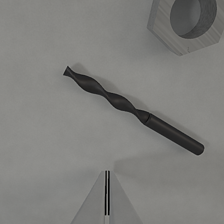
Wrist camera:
the depth at the nut seen at <199, 34> in centimeters? No need to be exact. Just the number. Answer: 9
is the spot at pixel <126, 107> closer than 20 centimetres to the camera
Reply YES or NO. Answer: YES
Which of the spot at pixel <28, 152> and the spot at pixel <69, 4> is at the front, depth-wise? Answer: spot at pixel <69, 4>
what depth is the spot at pixel <50, 71> at
Use centimeters. No need to be exact. Just the number. Answer: 11
Which sits further from the lens, the spot at pixel <19, 205> or the spot at pixel <219, 59>? Answer: spot at pixel <19, 205>
What is the Euclidean distance between the spot at pixel <69, 4> and the nut seen at <199, 34> in centimeters? No need to be exact. Just the number. Answer: 7
How far would I have to move to get from the spot at pixel <50, 71> to the spot at pixel <157, 212> in a straight line in centimeters? No need to be exact. Just the number. Answer: 15
